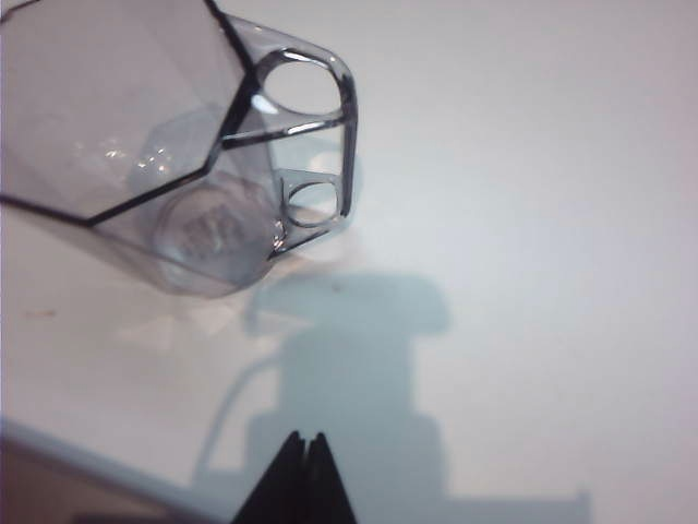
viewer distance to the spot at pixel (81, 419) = 0.204 metres
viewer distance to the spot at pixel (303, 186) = 0.233 metres
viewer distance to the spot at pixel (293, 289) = 0.217 metres
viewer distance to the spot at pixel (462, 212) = 0.226 metres
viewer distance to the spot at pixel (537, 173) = 0.230 metres
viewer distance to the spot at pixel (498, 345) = 0.207 metres
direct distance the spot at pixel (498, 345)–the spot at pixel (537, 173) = 0.083 metres
